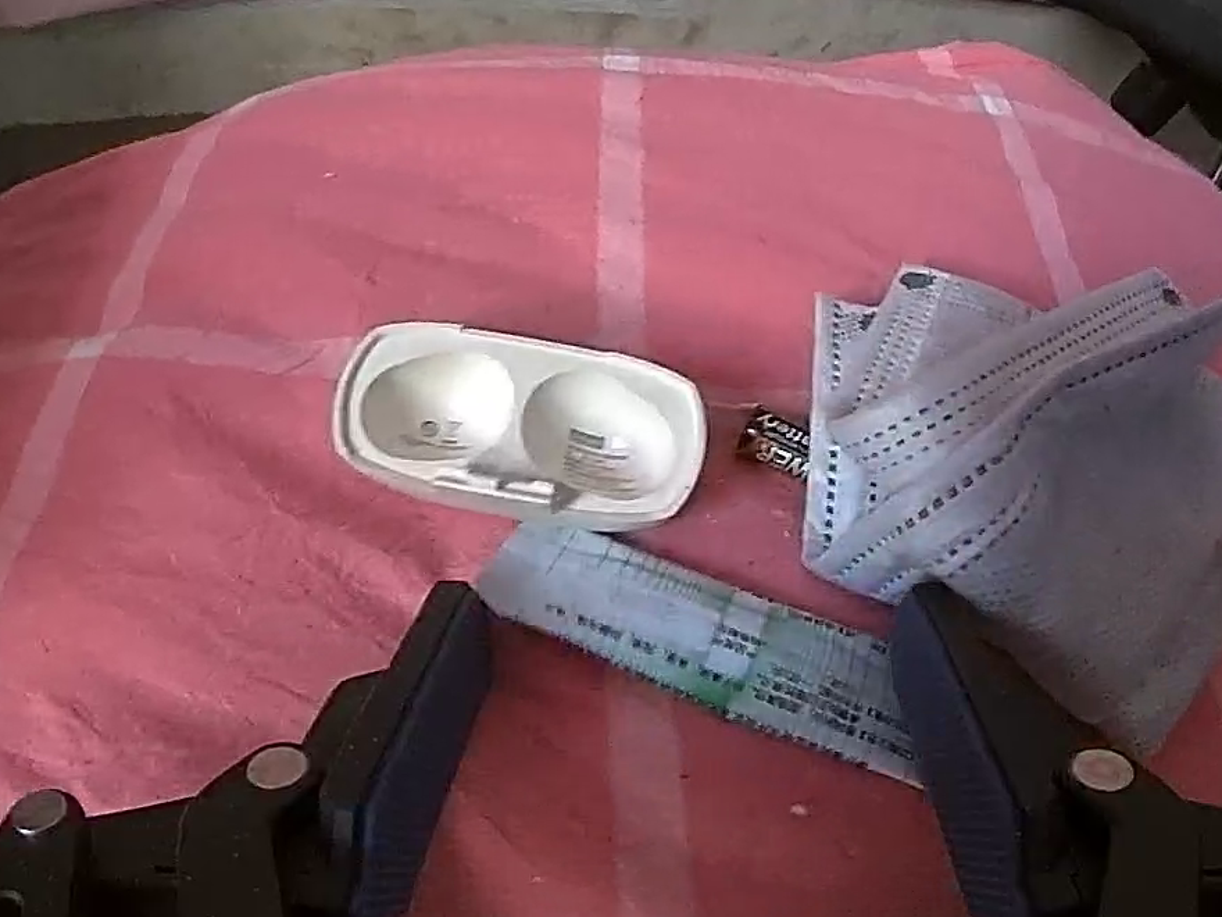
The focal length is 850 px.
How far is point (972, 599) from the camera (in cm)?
10.8
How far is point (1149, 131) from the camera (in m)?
0.732
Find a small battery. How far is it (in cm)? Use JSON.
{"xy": [774, 443], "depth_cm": 14.3}
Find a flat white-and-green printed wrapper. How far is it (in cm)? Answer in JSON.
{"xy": [724, 657], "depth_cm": 11.5}
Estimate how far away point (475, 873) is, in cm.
8.9
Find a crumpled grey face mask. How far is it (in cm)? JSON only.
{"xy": [1067, 474], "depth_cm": 11.3}
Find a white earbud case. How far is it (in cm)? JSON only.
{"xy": [514, 430], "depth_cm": 13.1}
